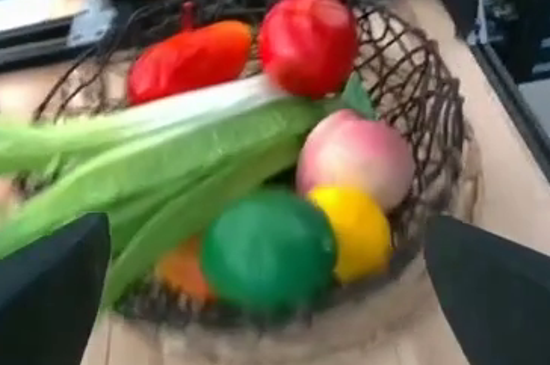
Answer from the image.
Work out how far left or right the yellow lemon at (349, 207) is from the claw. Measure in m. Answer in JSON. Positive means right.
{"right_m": 0.070}
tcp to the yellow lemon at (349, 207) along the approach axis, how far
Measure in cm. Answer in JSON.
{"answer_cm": 18.9}
